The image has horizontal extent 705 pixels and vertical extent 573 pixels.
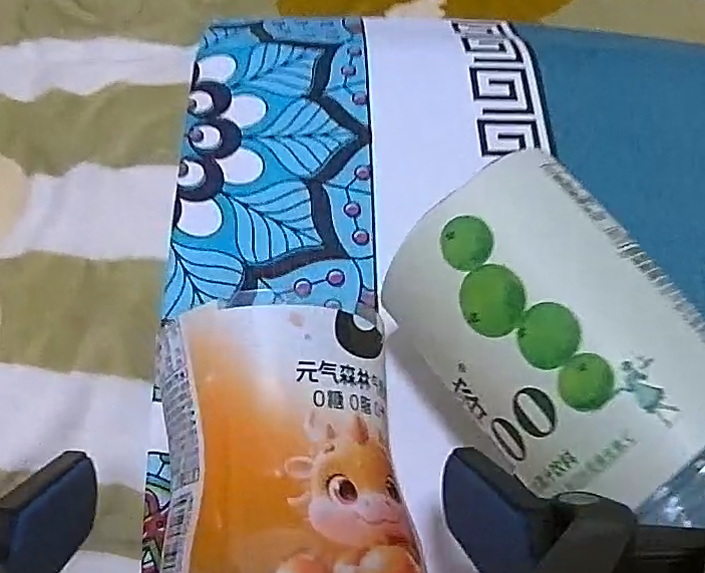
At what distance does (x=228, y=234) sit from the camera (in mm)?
238

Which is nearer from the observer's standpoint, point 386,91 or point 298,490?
point 298,490

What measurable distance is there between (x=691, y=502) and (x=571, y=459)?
0.031 metres

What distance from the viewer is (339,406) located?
161mm

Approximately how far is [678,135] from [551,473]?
0.161 m

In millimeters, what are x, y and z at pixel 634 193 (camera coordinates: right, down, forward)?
(100, -33, 250)

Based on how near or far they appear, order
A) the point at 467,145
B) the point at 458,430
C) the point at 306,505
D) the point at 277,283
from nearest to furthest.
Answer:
1. the point at 306,505
2. the point at 458,430
3. the point at 277,283
4. the point at 467,145

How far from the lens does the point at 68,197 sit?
18.51 inches

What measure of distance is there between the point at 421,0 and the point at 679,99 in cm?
33.6

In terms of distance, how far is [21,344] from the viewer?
42.9 centimetres

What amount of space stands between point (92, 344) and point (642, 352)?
35.2 cm

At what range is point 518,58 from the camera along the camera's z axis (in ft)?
0.909

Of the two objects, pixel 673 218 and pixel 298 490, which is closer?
pixel 298 490

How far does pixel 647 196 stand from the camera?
24.9 centimetres

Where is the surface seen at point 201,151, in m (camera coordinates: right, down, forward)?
(-0.052, -0.047, 0.253)

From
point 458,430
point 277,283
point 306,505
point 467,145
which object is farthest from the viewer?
point 467,145

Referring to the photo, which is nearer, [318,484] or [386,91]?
[318,484]

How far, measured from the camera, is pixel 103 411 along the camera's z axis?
16.53 inches

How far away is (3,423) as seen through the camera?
0.415 metres

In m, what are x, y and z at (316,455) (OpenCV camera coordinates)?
(-0.007, 0.035, 0.153)

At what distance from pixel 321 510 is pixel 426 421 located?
0.071 meters

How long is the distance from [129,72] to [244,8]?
0.110 m

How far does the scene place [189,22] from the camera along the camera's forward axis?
54.7 cm
